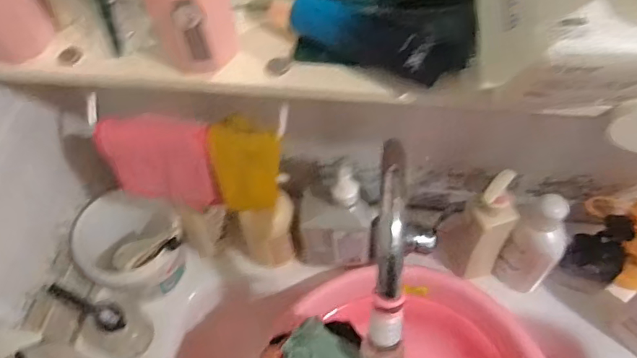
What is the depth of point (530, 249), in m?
0.648
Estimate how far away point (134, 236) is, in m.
0.650
